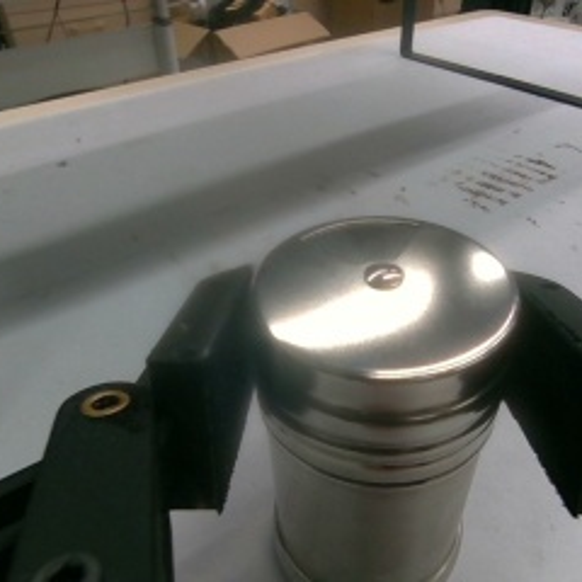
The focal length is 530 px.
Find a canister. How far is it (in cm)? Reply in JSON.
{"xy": [384, 297], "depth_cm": 7.7}
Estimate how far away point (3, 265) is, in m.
0.219
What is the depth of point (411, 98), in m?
0.378
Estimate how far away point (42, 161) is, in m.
0.298
